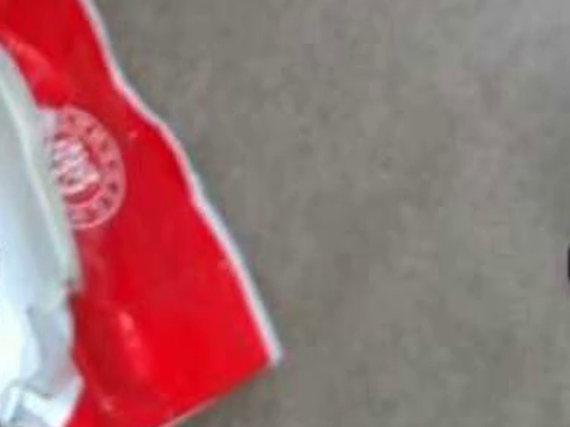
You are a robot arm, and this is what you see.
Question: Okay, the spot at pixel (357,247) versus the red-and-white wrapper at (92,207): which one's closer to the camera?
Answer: The red-and-white wrapper at (92,207)

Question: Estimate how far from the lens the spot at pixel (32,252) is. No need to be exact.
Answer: 21 cm

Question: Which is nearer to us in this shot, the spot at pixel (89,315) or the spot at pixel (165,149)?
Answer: The spot at pixel (89,315)

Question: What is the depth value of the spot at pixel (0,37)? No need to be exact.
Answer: 26 cm

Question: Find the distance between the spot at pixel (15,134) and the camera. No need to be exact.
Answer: 21 cm

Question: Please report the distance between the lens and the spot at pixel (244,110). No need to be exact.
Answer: 31 cm

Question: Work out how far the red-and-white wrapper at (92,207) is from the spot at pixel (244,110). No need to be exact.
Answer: 9 cm

